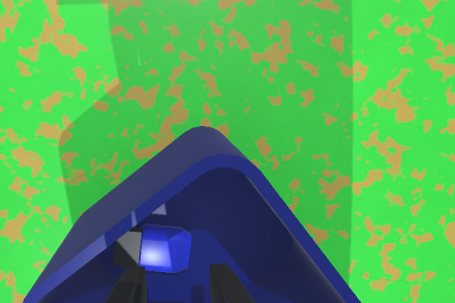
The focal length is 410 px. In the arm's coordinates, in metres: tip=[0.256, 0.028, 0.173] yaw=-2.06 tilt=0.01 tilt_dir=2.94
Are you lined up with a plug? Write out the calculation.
Plug: at (154, 248)
Going straight down, the gripper lands at: (175, 217)
Offset right in the image ≈ -0.011 m
Offset up in the image ≈ -0.013 m
Image right, in the arm's axes = (cos(yaw), sin(yaw)) = (cos(-2.06), sin(-2.06)) = (-0.470, -0.883)
Image up, in the arm's axes = (-sin(yaw), cos(yaw)) = (0.883, -0.470)
Move = offset right * image right + offset up * image up = -0.011 * (-0.470, -0.883) + (-0.013) * (0.883, -0.470) = (-0.006, 0.016) m
Target = tip + move = (0.256, 0.028) + (-0.006, 0.016) = (0.250, 0.044) m
Length of the move = sqrt((-0.006)^2 + 0.016^2) = 0.017 m
Lined up (within 0.02 m)? 0.017 < 0.02, so yes
